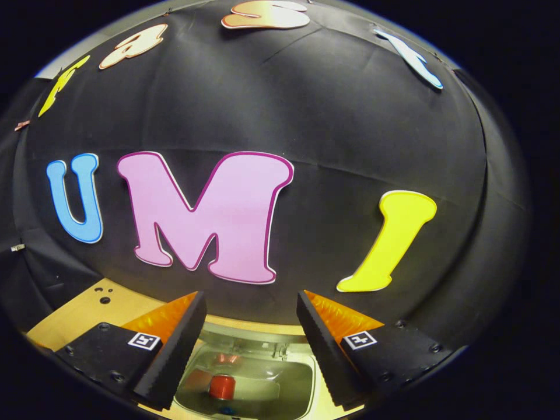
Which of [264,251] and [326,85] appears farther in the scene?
[264,251]

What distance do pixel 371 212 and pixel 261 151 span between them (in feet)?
0.74

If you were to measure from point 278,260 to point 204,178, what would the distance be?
0.22 meters

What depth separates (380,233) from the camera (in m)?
0.33

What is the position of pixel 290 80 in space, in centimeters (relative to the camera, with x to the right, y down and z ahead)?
(2.9, -24.1, 23.9)

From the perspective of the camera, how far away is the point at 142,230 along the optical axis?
0.33 m

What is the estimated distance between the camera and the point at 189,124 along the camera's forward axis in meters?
0.26

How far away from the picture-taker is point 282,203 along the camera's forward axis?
0.31 meters

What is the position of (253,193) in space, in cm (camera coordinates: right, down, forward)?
(-4.2, -3.1, 29.8)

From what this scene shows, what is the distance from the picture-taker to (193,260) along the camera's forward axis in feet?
1.16

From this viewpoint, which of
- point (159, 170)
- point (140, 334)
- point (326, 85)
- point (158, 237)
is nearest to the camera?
point (140, 334)

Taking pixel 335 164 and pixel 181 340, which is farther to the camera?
pixel 335 164

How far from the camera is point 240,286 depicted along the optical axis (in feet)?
1.29

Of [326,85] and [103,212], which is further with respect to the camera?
[103,212]

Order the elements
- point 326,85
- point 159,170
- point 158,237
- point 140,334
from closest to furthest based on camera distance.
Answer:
point 140,334, point 326,85, point 159,170, point 158,237

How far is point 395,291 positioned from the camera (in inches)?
16.45

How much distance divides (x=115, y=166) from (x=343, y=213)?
0.47 meters

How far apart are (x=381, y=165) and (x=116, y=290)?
1.02m

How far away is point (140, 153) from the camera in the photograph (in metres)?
0.26

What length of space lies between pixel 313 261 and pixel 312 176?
188 millimetres

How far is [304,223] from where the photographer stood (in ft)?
1.06

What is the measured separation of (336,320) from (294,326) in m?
0.53

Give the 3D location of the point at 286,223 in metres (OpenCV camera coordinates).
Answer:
(0.011, 0.027, 0.322)
